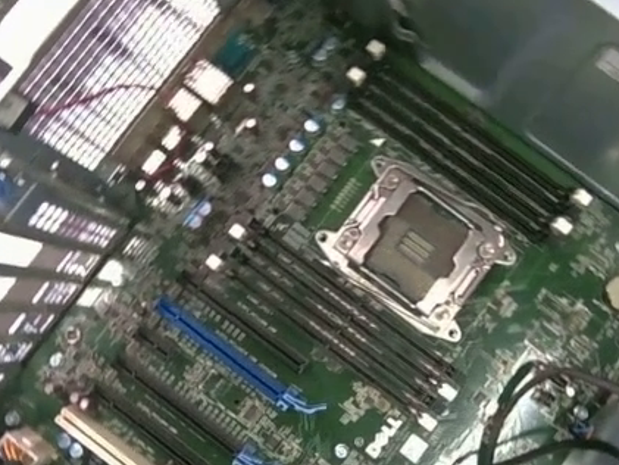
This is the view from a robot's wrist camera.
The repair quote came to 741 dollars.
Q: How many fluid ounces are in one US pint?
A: 16 fluid ounces.
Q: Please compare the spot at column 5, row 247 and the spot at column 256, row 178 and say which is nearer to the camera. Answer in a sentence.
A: Checking the spot at column 5, row 247 against the spot at column 256, row 178, the one with less depth is the spot at column 5, row 247.
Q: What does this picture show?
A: It shows the inside of a computer case, with a green motherboard, an empty CPU socket, memory slots and expansion slots.
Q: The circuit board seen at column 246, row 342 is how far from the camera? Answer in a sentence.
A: The camera depth at the circuit board seen at column 246, row 342 is 13.3 inches.
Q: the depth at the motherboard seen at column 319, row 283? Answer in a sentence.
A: Measured from the camera, the motherboard seen at column 319, row 283 is 13.4 inches away.
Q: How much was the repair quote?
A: The repair quote was 741 dollars.
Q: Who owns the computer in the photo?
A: Can't tell from the photo.
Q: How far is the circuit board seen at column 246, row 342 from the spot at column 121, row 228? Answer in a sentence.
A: The Euclidean distance from the circuit board seen at column 246, row 342 to the spot at column 121, row 228 measures 3.9 inches.
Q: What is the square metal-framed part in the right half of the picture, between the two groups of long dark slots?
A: A CPU socket.
